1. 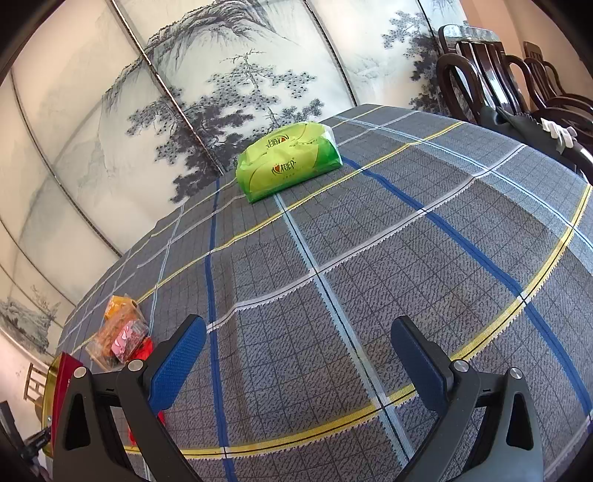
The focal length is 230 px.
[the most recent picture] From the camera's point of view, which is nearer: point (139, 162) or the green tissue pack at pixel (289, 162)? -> The green tissue pack at pixel (289, 162)
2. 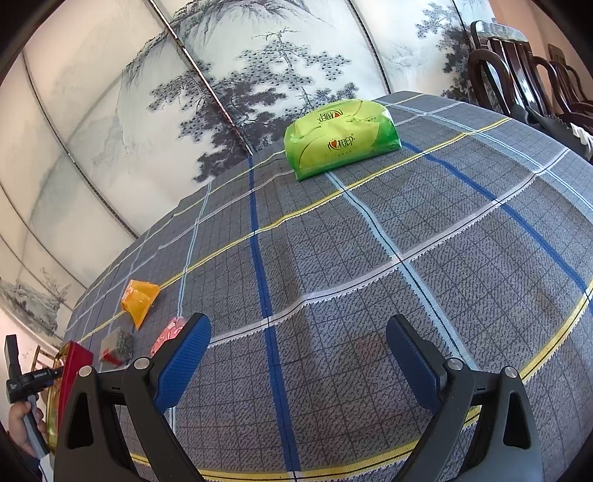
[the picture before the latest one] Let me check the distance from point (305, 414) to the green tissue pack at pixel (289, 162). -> 0.260 m
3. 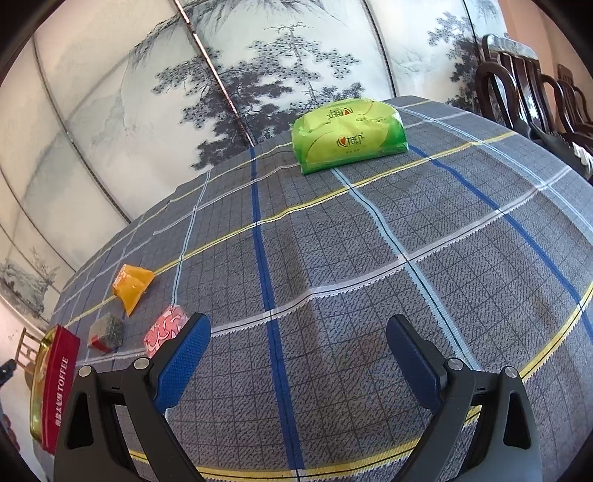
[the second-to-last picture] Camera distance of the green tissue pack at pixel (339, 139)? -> 0.231 m
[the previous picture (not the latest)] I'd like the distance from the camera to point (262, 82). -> 0.475 m
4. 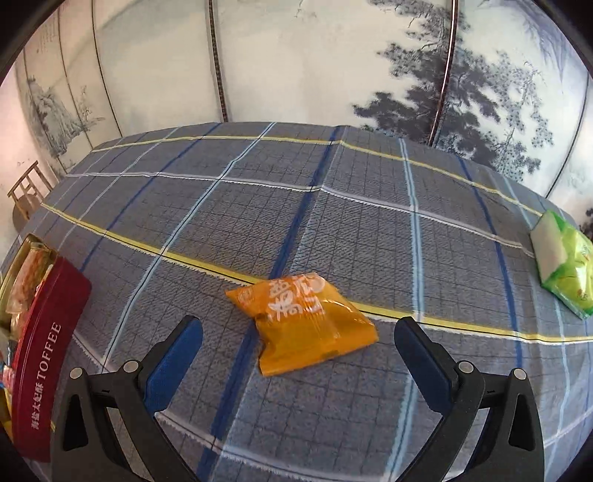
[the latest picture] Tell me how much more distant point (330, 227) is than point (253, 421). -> 0.087 m
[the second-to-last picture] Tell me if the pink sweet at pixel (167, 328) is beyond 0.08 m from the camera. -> Yep
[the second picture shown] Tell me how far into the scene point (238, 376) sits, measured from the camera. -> 0.138 m
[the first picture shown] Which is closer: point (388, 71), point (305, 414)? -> Point (305, 414)
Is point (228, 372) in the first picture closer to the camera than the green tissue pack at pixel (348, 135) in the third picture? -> Yep
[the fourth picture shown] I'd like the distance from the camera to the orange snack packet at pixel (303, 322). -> 0.108 m
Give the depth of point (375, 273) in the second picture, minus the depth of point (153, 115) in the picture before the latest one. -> -0.298 m
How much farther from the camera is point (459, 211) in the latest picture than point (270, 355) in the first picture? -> 0.058 m
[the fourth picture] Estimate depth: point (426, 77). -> 0.295 m
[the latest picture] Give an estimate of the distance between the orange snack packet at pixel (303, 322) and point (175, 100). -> 0.678 m
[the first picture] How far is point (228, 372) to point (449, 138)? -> 0.357 m
